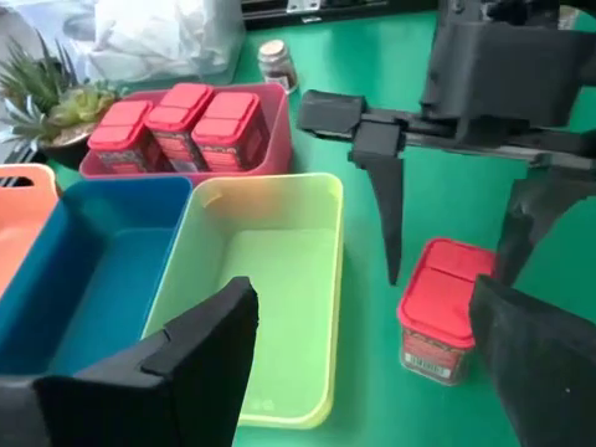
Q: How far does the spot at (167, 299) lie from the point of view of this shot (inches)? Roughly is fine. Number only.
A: 12
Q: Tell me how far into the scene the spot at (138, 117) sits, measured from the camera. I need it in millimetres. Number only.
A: 402
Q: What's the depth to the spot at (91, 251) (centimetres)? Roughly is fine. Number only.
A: 42
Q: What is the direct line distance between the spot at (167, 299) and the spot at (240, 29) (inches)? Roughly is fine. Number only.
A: 20
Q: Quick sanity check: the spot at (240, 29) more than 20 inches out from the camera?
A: yes
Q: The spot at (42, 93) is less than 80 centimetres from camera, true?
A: yes
